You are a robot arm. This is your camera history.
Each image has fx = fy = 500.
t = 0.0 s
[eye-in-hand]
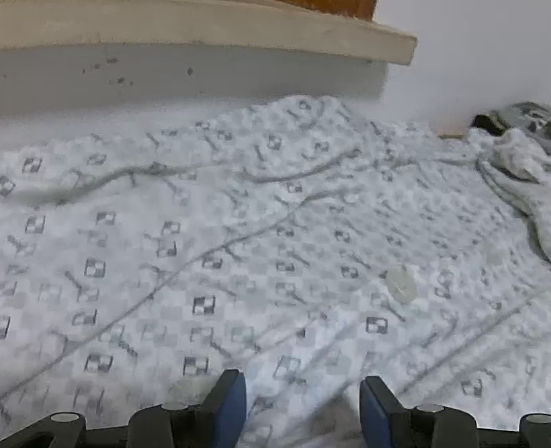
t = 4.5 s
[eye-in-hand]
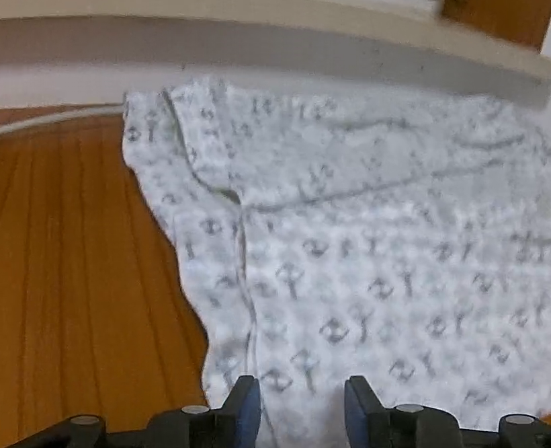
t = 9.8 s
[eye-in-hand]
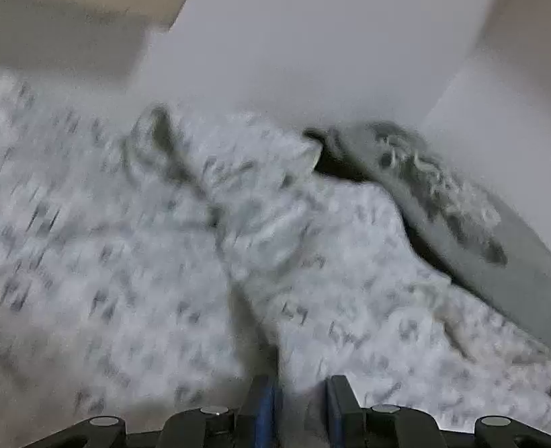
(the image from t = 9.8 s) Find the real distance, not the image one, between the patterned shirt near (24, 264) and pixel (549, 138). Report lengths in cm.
66.2 cm
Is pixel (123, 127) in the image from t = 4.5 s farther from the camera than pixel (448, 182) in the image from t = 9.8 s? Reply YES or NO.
NO
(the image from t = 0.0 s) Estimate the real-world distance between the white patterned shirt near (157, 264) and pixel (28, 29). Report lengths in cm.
13.0 cm
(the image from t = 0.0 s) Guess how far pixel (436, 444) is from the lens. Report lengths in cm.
8.2 cm
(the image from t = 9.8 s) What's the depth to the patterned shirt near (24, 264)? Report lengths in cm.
15.0 cm
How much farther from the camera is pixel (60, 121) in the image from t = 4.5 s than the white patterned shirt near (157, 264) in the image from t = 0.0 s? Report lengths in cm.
14.0 cm
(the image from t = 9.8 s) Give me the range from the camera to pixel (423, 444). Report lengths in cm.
8.1 cm
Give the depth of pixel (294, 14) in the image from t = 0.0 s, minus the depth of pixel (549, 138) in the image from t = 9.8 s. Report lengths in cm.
-29.9 cm
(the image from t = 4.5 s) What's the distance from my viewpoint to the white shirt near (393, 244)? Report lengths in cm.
24.3 cm
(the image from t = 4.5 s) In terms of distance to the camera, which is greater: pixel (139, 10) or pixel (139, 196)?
Pixel (139, 10)
